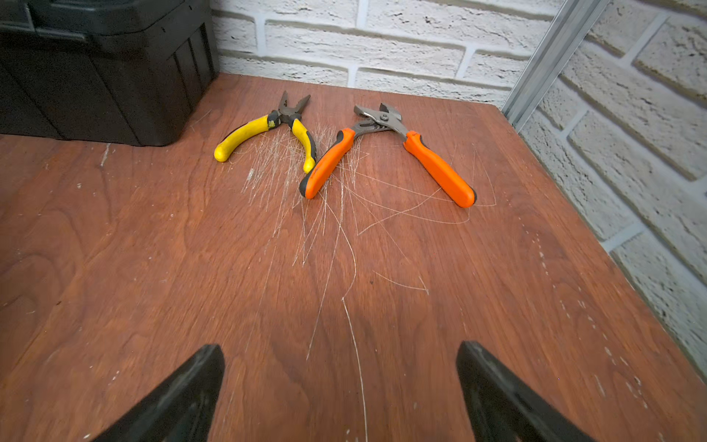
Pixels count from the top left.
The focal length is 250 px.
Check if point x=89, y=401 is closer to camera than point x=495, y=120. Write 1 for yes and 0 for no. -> 1
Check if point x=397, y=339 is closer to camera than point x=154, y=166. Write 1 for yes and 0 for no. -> 1
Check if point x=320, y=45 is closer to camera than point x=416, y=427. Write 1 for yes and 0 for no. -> 0
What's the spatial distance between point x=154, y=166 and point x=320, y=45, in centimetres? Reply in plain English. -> roughly 29.3 centimeters
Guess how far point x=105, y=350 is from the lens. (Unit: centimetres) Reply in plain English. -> Somewhere near 15.3 centimeters.
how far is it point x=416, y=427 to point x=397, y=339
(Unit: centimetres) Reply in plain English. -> Somewhere around 4.7 centimeters.
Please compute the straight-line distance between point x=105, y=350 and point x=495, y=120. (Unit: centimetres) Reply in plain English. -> That's roughly 51.8 centimeters.
